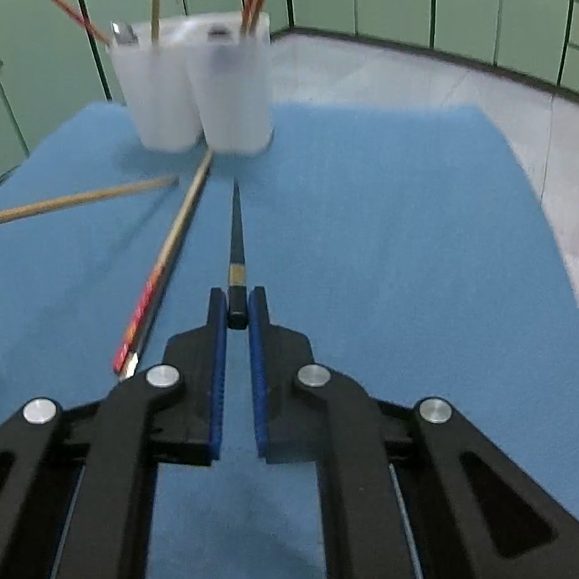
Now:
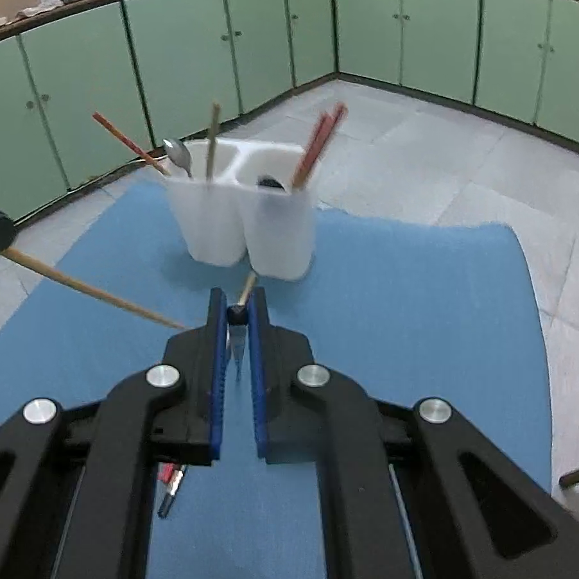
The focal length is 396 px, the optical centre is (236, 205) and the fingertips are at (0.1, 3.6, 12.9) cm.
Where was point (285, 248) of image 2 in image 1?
[241, 113]
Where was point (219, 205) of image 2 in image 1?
[168, 73]
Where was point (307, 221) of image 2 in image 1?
[261, 81]
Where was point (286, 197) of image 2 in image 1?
[236, 47]
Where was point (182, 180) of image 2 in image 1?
[129, 51]
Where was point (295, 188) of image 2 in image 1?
[245, 33]
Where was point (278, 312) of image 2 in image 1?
[242, 187]
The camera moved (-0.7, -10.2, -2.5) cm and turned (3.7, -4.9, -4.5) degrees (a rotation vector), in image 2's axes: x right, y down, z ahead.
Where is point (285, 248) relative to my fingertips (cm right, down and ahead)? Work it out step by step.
Match in image 1: (241, 113)
Lens distortion: small
Corrected for the turn = (241, 113) rotated by (-3.7, 4.9, 4.5) degrees = (281, 141)
Disparity in y = 141 - 248 = -107 px
Pixels from centre = 141 - 205 = -64 px
Depth = (focal length * move down - pixels from centre * move ahead) / disparity = (396 * (-10.2) - (-64) * (-2.5)) / (-107) = (-4039.2 - 160) / (-107) = -4199.2 / (-107) = 39.2 cm
Right of the camera = (x - centre x) * depth / focal length = (285 - 236) * 39.2 / 396 = 4.9 cm
Down from the camera = (y - centre y) * depth / focal length = (248 - 205) * 39.2 / 396 = 4.3 cm
From the fingertips = (right, down, depth) - fingertips = (4.9, 4.3, 39.2) - (0.1, 3.6, 12.9) = (4.8, 0.7, 26.3) cm
Between the fingers? no
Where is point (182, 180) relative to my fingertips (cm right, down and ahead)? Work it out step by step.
Match in image 1: (129, 51)
Lens distortion: too large to triangulate
Estimated depth ≈ 37.2 cm
Right of the camera = (x - centre x) * depth / focal length = (182 - 236) * 37.2 / 396 = -5.1 cm
Down from the camera = (y - centre y) * depth / focal length = (180 - 205) * 37.2 / 396 = -2.3 cm
From the fingertips = (right, down, depth) - fingertips = (-5.1, -2.3, 37.2) - (0.1, 3.6, 12.9) = (-5.2, -5.9, 24.3) cm
Between the fingers? no
